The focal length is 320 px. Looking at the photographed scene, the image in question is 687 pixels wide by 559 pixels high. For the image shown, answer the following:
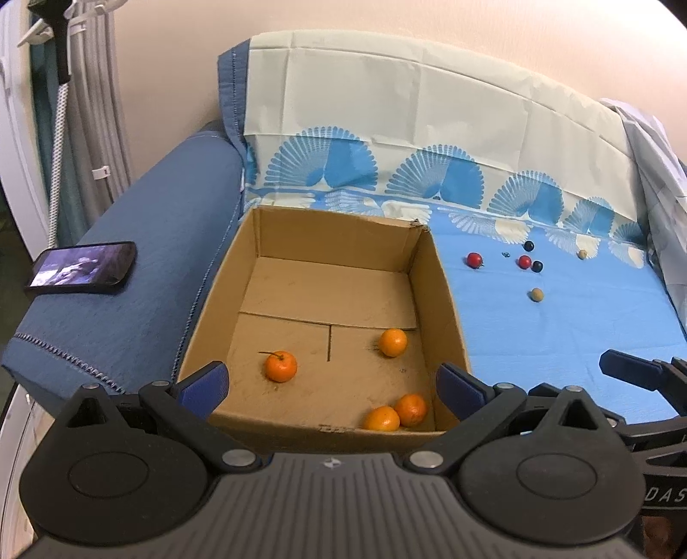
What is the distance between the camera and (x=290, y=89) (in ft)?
2.05

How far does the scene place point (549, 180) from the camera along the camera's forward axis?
731 mm

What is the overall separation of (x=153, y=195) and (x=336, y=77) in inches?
18.66

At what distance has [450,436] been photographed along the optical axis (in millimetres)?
68

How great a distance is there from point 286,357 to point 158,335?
0.507 feet

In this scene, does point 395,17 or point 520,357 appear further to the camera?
point 395,17

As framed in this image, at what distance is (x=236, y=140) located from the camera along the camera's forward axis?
67.0 cm

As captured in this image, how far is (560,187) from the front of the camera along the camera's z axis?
2.420 feet

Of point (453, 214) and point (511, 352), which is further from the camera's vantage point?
point (453, 214)

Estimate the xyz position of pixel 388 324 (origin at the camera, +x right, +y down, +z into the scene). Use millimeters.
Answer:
(79, 55, 464)

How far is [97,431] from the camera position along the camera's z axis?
5.6cm

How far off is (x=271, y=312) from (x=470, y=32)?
912 millimetres

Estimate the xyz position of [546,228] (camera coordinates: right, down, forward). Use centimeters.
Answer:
(62.3, -17.0, 77.6)

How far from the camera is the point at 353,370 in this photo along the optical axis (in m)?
0.41

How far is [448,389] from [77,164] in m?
0.93

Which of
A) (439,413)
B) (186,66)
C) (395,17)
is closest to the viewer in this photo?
(439,413)

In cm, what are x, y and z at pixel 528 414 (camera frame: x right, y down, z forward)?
(6.0, 3.9, 8.0)

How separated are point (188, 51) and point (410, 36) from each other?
2.066 ft

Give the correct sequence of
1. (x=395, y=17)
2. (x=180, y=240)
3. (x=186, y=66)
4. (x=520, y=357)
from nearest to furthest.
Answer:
(x=180, y=240)
(x=520, y=357)
(x=395, y=17)
(x=186, y=66)

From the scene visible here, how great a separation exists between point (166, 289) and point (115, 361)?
123 millimetres

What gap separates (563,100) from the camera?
609 millimetres

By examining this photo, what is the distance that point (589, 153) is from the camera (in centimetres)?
67.8

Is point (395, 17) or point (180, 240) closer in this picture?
point (180, 240)
